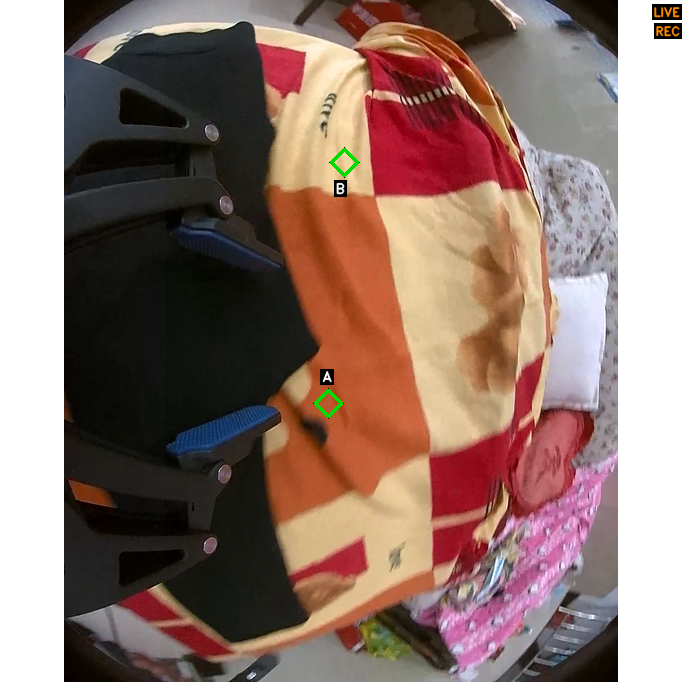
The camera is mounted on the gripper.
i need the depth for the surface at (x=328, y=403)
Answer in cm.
The surface at (x=328, y=403) sits about 18.3 cm away.
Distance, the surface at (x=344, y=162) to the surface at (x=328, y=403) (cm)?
Around 18.6 cm.
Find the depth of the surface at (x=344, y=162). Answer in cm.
The surface at (x=344, y=162) sits about 17.6 cm away.
